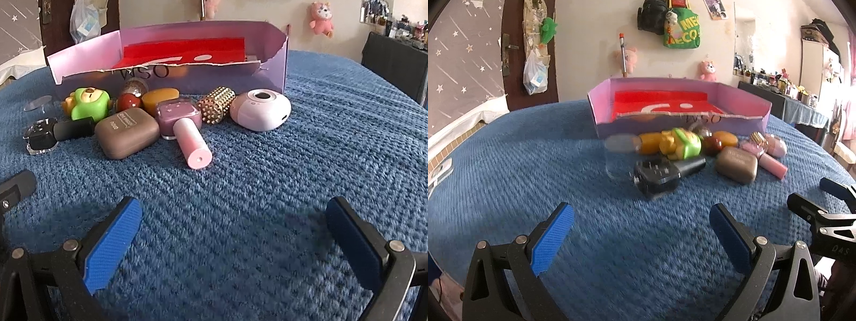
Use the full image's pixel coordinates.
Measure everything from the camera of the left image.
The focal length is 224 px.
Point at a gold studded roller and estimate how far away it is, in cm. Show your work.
Pixel: (216, 104)
Opposite edges: (210, 91), (225, 117)
Apparent span = √((225 - 210)² + (117 - 91)²) = 30 px
True span ≈ 2.6 cm
Depth = focal length · true span / apparent span = 224 · 2.6 / 30 = 19.4 cm
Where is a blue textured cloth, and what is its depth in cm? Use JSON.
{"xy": [341, 144], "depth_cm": 16.2}
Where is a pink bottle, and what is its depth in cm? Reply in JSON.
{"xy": [188, 132], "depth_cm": 15.0}
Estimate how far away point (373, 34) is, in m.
1.208
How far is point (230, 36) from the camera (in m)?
0.399
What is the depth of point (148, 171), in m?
0.137
